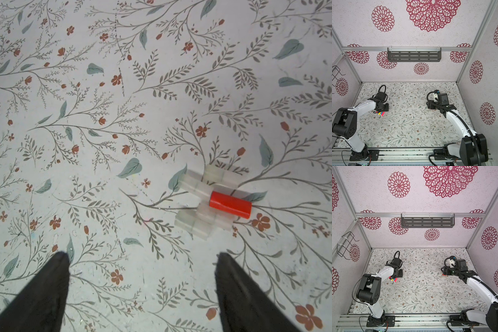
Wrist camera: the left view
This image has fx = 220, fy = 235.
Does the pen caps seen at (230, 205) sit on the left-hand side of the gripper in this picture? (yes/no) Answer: No.
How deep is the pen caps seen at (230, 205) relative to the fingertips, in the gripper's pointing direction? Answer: 0.102 m or so.
